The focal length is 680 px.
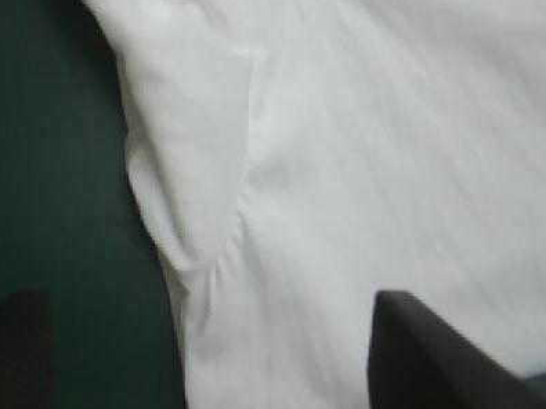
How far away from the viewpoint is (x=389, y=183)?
0.296 metres

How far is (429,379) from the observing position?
9.7 centimetres

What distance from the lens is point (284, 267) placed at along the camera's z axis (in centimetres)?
27.9

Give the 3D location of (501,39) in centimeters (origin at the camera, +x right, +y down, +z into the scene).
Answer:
(10.3, -7.5, 31.8)

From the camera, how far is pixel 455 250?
297mm

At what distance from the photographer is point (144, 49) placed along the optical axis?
0.263 metres

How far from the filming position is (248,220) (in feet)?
0.912

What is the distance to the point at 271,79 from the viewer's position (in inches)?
11.45

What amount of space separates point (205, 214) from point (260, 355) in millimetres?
59

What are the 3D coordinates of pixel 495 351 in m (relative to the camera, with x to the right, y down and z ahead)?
(0.089, 0.059, 0.293)

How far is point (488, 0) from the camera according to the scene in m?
0.319

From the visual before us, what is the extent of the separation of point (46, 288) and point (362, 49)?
0.168 m

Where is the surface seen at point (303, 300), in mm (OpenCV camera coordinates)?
(12, 38, 278)

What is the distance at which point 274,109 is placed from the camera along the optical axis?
0.948 ft

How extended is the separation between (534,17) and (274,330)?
0.187 meters

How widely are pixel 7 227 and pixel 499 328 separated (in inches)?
7.96

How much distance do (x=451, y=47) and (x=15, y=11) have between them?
0.625 feet

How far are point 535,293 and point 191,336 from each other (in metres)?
0.145
